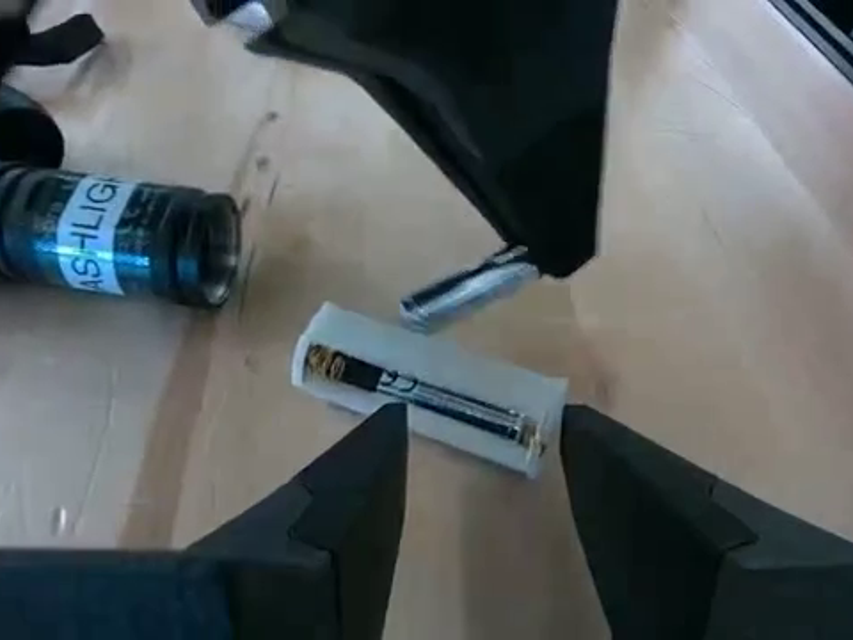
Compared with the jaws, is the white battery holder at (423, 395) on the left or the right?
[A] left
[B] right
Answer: [A]
